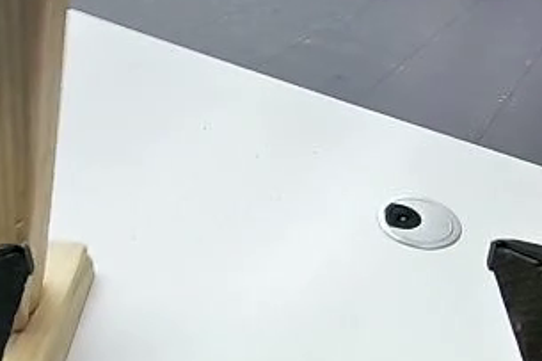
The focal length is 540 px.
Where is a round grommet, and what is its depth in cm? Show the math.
Pixel: (418, 223)
Edge pixels: (378, 214), (460, 231)
Span in pixels = √((460 - 378)² + (231 - 214)²) = 84 px
True span ≈ 5.8 cm
Distance from the camera = focal length · true span / span in pixels = 540 · 5.8 / 84 = 37.3 cm
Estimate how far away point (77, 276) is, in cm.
31.5
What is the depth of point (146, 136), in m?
0.473
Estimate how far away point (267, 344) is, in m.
0.304
